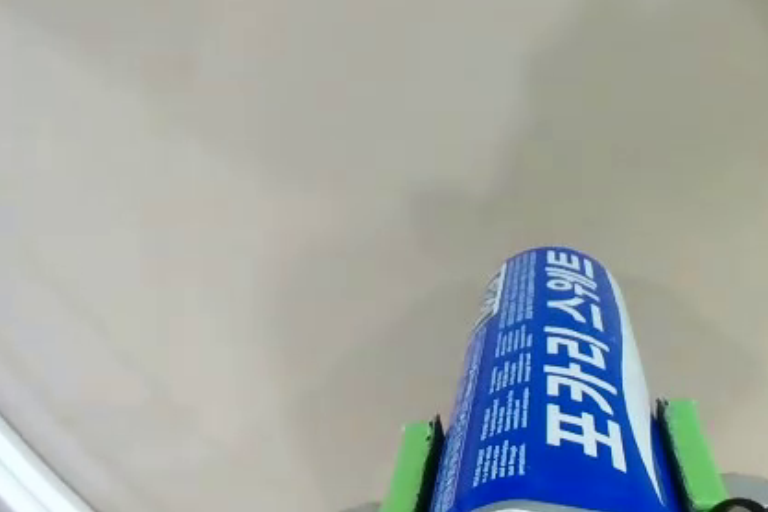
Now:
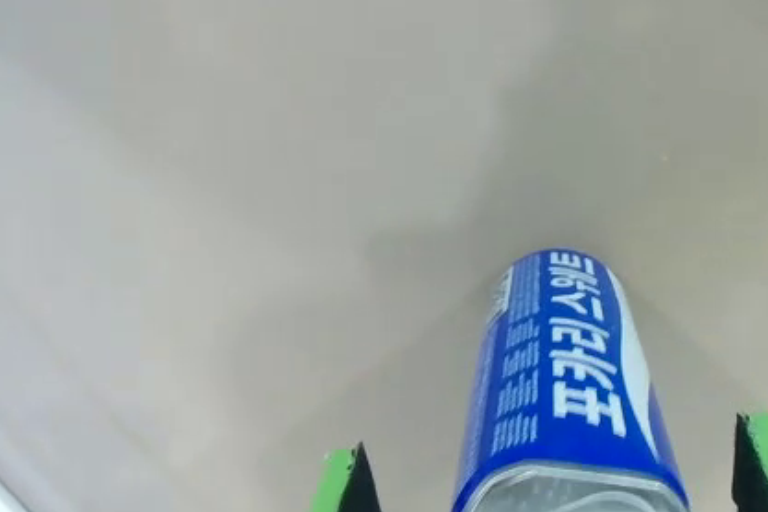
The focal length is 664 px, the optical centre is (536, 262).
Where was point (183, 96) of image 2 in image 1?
[197, 62]
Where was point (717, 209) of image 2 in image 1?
[690, 151]
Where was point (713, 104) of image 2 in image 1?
[683, 53]
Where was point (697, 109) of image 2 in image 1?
[667, 59]
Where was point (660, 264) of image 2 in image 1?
[638, 204]
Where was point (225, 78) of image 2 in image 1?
[235, 44]
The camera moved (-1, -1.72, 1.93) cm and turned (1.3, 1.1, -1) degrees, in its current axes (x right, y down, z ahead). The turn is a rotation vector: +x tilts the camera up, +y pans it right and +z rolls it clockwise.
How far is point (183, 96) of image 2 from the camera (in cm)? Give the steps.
Same point in image 1: (197, 62)
Lens distortion: too large to triangulate
Depth ≈ 22.3 cm
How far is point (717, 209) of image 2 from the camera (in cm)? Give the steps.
Same point in image 1: (690, 151)
Lens distortion: small
With the camera's turn undone = (690, 151) rotated by (-1.3, -1.1, 1) degrees = (678, 169)
Parallax in y = 169 - 209 = -40 px
Pixels from centre = 169 - 262 = -93 px
Depth = (focal length × move down - pixels from centre × move ahead) / parallax = (664 × (-1.72) - (-93) × 1.93) / (-40) = (-1142.08 - (-179.49)) / (-40) = -962.59 / (-40) = 24.1 cm
